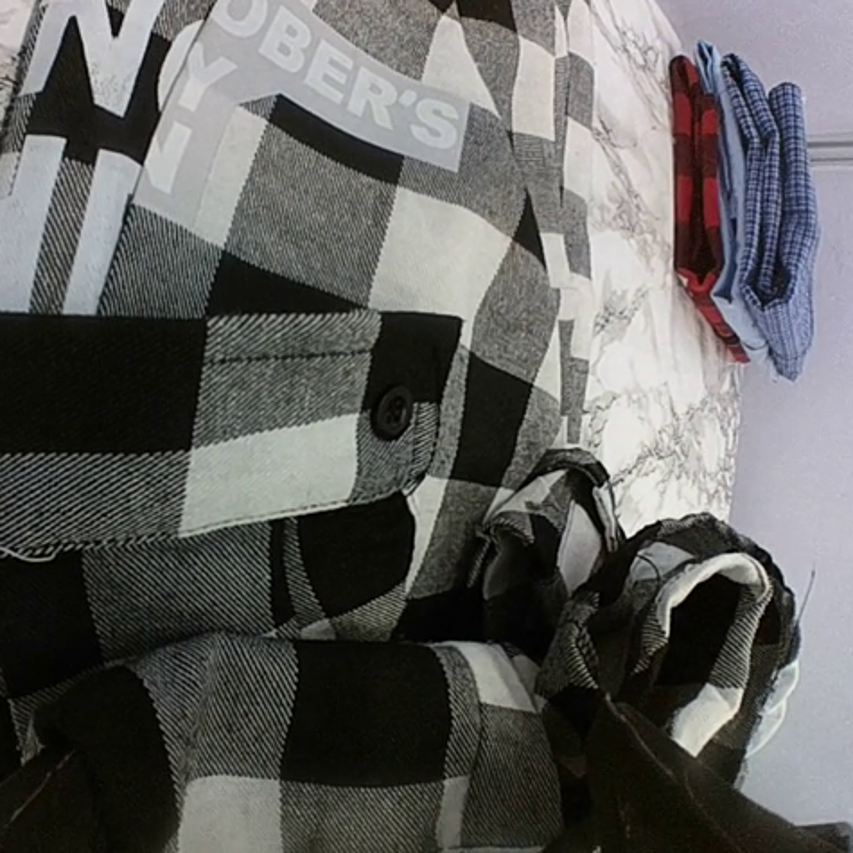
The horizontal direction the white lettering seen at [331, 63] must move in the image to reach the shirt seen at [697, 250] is right.
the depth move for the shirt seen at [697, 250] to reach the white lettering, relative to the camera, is closer
